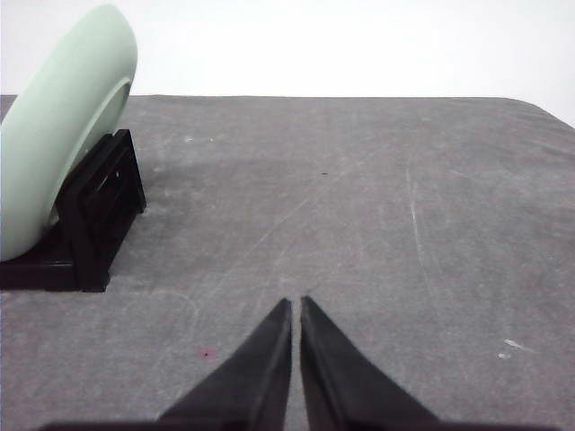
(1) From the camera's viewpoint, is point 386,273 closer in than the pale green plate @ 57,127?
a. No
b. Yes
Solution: a. No
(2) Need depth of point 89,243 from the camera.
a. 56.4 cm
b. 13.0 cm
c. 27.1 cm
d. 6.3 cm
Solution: c. 27.1 cm
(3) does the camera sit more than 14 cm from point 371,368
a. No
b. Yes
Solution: a. No
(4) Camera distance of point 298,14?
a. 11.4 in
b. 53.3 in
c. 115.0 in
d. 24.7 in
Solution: d. 24.7 in
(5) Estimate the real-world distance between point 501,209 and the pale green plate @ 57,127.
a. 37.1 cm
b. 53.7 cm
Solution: a. 37.1 cm
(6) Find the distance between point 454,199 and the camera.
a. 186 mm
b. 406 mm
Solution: b. 406 mm
